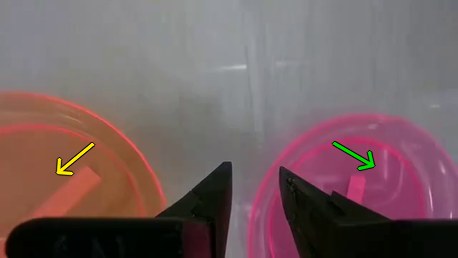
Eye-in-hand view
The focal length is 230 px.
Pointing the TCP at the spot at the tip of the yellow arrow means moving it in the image down.
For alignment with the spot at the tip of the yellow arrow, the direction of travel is left.
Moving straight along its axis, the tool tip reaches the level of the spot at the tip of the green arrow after 5.6cm.
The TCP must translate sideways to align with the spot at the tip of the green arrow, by 9.6cm right.
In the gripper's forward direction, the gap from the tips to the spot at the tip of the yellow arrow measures 3.2cm.
